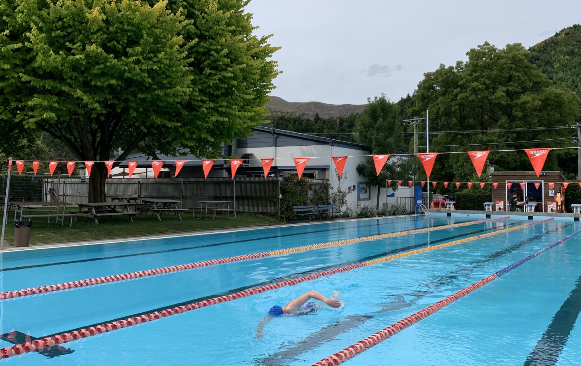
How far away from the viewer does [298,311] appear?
6.70 metres

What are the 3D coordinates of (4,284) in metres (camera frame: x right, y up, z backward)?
(-5.02, -1.79, -8.24)

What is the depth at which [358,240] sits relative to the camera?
1565 cm

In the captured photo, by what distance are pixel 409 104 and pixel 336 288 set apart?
62.0m

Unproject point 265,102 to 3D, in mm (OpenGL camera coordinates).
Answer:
(-973, 3136, -17948)

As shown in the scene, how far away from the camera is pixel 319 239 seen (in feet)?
52.4

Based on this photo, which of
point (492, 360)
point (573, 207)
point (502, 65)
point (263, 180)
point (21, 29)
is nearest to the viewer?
point (492, 360)

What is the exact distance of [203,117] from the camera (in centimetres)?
1525

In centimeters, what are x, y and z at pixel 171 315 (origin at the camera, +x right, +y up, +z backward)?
(-167, -187, -656)

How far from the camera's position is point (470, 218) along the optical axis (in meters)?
29.0

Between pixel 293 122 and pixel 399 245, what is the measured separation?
5433cm

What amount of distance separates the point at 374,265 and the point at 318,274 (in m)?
1.90

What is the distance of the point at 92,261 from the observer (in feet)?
35.2

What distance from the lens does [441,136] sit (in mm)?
47500

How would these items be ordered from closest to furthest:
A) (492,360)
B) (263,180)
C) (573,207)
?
(492,360) < (263,180) < (573,207)

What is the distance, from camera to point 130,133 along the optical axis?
20.2 meters

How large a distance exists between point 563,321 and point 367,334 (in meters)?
2.84

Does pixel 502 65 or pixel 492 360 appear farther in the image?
pixel 502 65

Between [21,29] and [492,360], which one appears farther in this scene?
[21,29]

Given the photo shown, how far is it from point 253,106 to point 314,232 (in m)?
5.36

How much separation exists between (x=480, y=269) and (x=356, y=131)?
1886 cm

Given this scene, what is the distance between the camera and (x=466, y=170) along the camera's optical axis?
4193 cm

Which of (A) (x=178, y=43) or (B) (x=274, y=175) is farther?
(B) (x=274, y=175)
